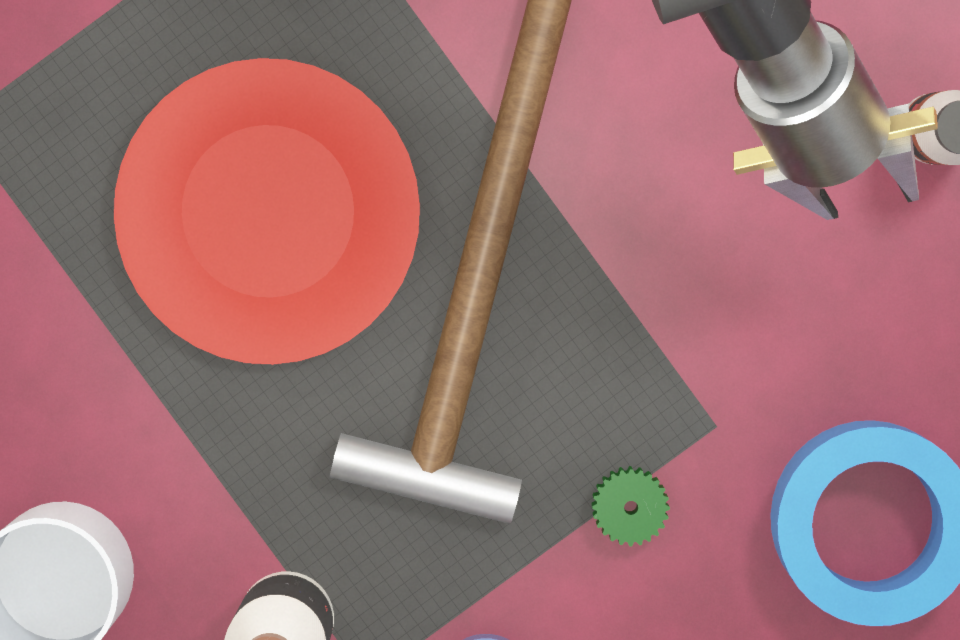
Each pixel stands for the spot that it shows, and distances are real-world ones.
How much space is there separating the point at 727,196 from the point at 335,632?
347 millimetres

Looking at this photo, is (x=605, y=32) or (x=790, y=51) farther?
(x=605, y=32)

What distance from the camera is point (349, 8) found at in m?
1.983

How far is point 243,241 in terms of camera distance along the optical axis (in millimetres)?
1986

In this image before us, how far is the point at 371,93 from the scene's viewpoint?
78.18 inches

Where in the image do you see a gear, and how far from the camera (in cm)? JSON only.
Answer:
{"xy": [636, 519], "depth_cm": 197.8}

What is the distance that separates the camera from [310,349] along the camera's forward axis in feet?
6.494

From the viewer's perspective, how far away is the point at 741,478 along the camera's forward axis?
6.555 feet

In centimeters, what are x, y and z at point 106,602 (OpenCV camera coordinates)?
(-22.1, 16.7, 199.7)

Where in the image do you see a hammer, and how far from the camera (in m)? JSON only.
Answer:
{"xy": [471, 303], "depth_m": 1.967}

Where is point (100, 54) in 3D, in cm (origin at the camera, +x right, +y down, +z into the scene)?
(-22.3, -15.6, 198.5)

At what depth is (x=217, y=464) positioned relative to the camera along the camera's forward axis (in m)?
1.997

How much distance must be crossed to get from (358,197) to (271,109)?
0.073 metres

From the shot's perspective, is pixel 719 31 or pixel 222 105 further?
pixel 222 105

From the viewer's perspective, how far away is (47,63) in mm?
1985

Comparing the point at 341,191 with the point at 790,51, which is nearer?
the point at 790,51

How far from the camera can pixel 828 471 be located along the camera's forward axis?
1.949 meters

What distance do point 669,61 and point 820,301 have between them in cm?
16.7

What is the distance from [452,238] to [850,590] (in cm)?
31.1
